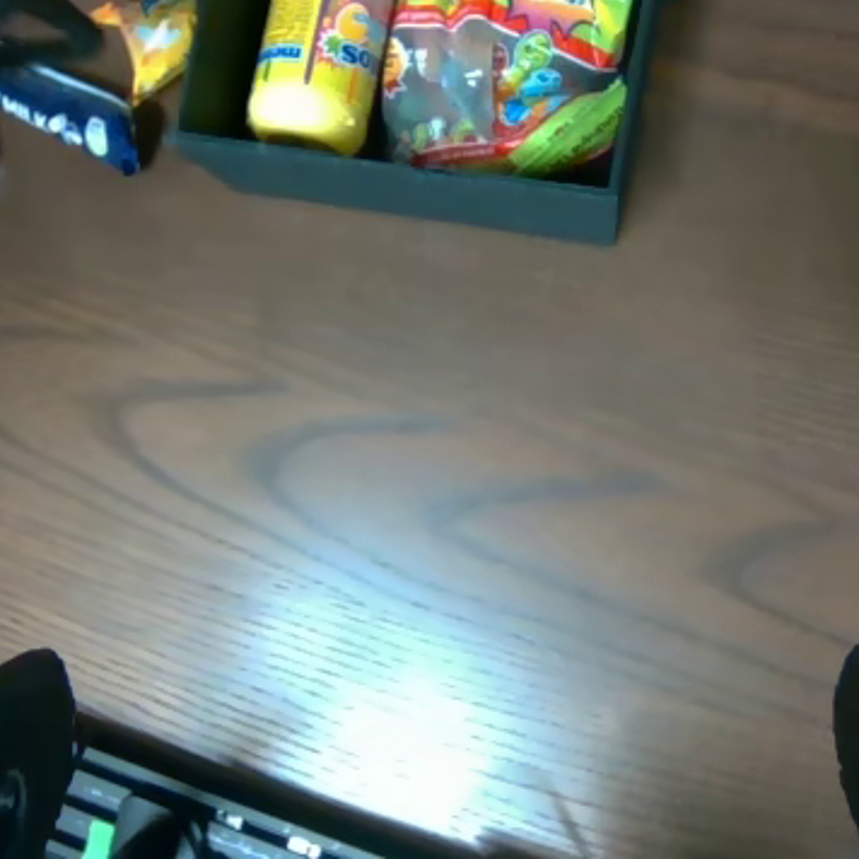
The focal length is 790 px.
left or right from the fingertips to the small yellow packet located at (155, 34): Left.
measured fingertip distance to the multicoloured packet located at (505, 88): 32.6 cm.
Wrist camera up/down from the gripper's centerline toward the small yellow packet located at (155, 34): Up.
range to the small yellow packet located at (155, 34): 39.2 cm.
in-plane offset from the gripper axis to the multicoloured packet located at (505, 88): Right: 2.7 cm, up: 6.2 cm.
